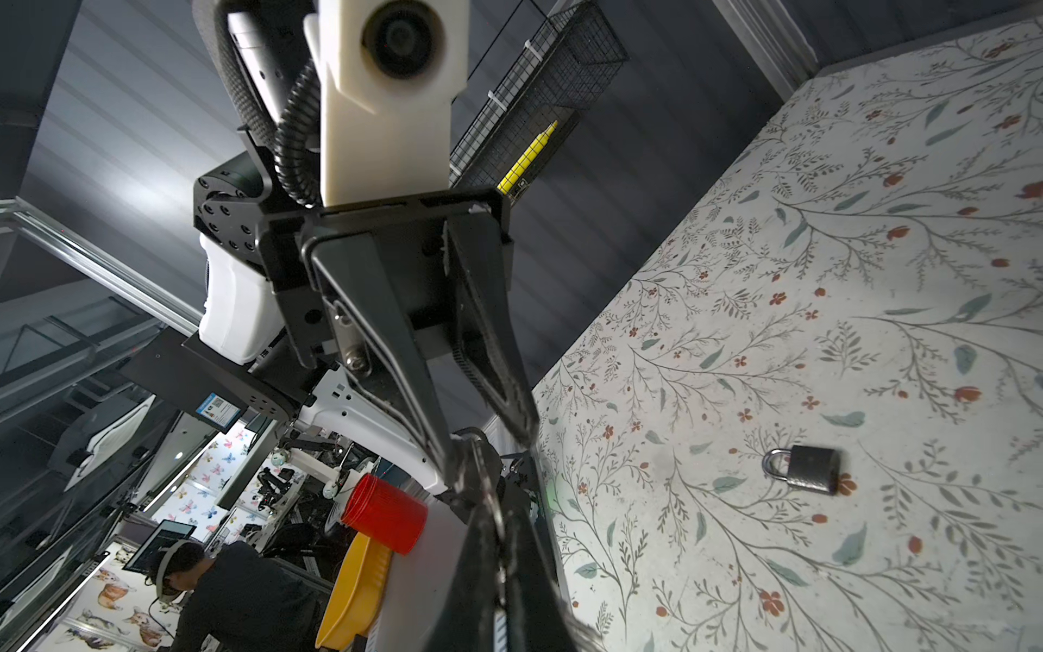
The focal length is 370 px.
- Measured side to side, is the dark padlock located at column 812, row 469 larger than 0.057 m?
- No.
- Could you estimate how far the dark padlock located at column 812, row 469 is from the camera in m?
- 0.280 m.
